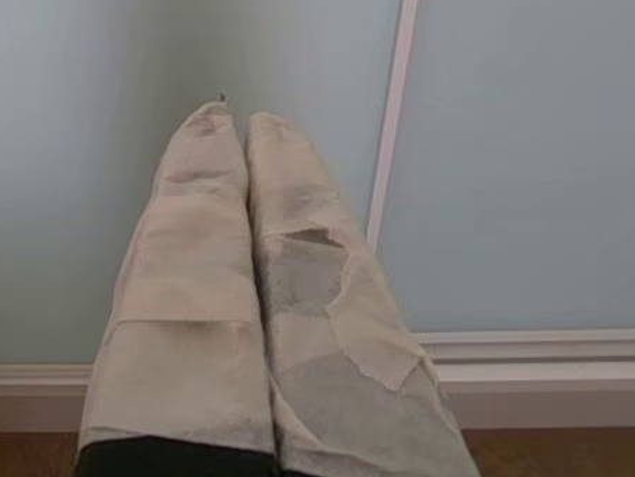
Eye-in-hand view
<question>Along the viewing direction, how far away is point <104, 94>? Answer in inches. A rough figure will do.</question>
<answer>28 in</answer>
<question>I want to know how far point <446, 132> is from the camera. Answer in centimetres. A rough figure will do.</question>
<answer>79 cm</answer>
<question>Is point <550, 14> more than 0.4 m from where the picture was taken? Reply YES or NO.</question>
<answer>YES</answer>
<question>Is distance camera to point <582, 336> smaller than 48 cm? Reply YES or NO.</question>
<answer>NO</answer>
